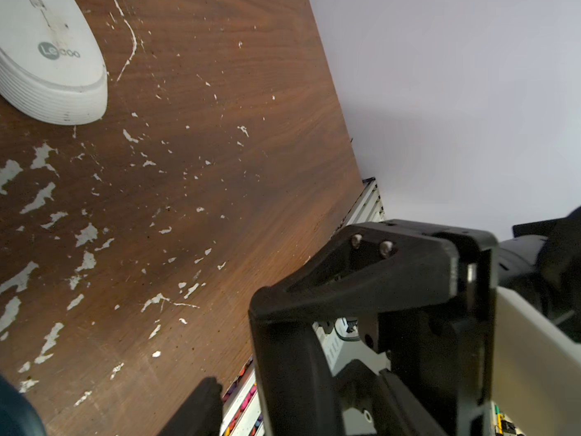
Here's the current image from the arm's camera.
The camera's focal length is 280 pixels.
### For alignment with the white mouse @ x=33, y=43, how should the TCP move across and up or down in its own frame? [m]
left by 0.142, up by 0.106

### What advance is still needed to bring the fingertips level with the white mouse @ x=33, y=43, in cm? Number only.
11.6

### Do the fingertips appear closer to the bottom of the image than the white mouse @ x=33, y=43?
yes

